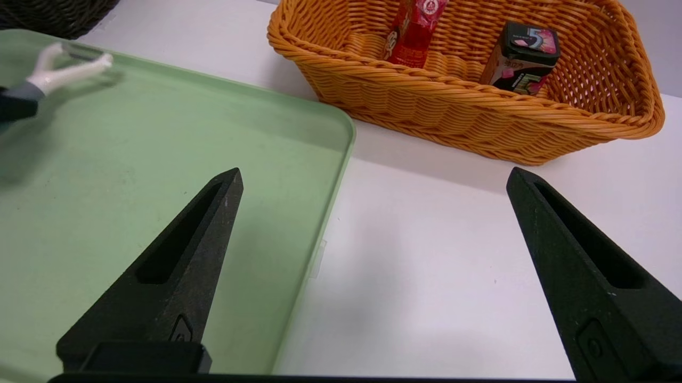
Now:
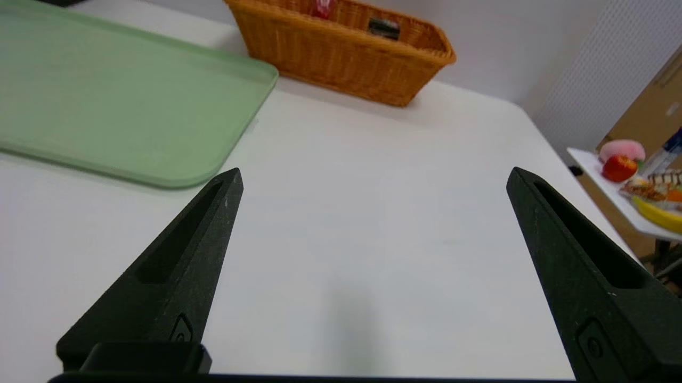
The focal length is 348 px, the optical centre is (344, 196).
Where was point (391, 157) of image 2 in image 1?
[517, 302]
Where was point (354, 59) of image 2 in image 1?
[470, 117]
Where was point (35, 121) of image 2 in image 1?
[60, 304]
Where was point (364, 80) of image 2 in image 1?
[481, 137]
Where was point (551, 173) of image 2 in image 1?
out of view
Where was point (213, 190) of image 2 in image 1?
on the gripper
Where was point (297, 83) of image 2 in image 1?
[382, 135]
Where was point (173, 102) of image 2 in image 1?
hidden
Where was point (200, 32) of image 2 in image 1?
[256, 46]
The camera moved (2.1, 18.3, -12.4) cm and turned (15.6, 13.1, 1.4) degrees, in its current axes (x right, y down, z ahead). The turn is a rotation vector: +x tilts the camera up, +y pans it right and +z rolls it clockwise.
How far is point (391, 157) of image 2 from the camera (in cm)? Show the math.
Match in image 1: (517, 302)
Lens distortion: small
Without the rotation = (517, 302) rotated by (-15.6, -13.1, -1.4) degrees = (445, 399)
Disparity in y = 399 − 157 = 242 px
Pixels from centre = 399 − 196 = 203 px
Depth = (focal length × move down − pixels from centre × move ahead) ÷ disparity = (348 × 18.3 − 203 × (-12.4)) ÷ 242 = (6368.4 − (-2517.2)) ÷ 242 = 8885.6 ÷ 242 = 36.7 cm
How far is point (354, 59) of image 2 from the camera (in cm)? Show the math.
Match in image 1: (470, 117)
Lens distortion: small
Without the rotation = (470, 117) rotated by (-15.6, -13.1, -1.4) degrees = (383, 213)
Disparity in y = 213 − 59 = 154 px
Pixels from centre = 213 − 196 = 17 px
Depth = (focal length × move down − pixels from centre × move ahead) ÷ disparity = (348 × 18.3 − 17 × (-12.4)) ÷ 154 = (6368.4 − (-210.8)) ÷ 154 = 6579.2 ÷ 154 = 42.7 cm
